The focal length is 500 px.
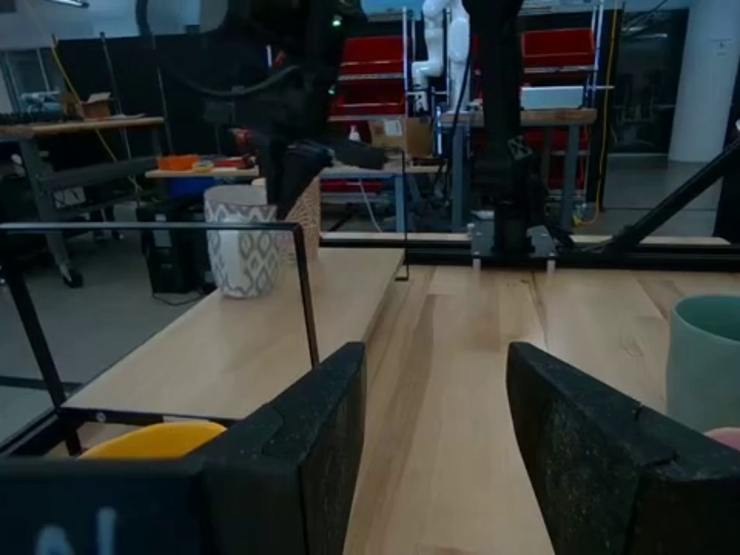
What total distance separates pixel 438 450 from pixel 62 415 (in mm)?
280

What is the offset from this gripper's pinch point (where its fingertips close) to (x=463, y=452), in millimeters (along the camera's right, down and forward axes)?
(53, 110, 257)

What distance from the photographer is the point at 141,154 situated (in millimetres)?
4158

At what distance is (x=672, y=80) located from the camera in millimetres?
4228

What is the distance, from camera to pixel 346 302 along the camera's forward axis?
524 mm

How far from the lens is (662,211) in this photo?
676mm

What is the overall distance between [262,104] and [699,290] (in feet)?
1.895

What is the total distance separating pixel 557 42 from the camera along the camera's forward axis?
3041mm

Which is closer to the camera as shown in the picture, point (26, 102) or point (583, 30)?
point (583, 30)

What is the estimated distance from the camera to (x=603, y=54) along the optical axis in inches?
135.43

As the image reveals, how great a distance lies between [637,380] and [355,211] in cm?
338.8

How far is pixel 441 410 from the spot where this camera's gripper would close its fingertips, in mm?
322

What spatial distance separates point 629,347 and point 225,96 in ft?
1.529

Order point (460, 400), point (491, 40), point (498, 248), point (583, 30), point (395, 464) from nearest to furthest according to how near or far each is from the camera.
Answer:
point (395, 464)
point (460, 400)
point (491, 40)
point (498, 248)
point (583, 30)

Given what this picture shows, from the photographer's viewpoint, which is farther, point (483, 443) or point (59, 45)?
point (59, 45)

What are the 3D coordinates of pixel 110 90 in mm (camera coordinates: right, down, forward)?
(-2142, -1548, 4251)

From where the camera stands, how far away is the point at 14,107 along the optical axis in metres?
4.371

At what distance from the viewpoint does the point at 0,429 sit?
2.106 m

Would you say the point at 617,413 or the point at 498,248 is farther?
the point at 498,248

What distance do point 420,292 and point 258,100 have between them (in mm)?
320

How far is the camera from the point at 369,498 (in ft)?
1.083

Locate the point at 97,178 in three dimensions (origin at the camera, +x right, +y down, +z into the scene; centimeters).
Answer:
(-192.3, -70.4, 364.7)

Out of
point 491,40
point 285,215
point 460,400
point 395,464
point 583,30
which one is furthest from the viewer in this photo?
point 583,30

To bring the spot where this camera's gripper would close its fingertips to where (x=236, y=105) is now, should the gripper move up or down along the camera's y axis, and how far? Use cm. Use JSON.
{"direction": "up", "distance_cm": 17.9}

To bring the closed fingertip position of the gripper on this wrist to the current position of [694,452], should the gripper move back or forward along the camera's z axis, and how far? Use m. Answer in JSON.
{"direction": "back", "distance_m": 0.050}

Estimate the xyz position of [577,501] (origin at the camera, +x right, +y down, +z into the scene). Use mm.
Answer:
(32, 34, 74)

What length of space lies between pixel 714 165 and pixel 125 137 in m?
4.180
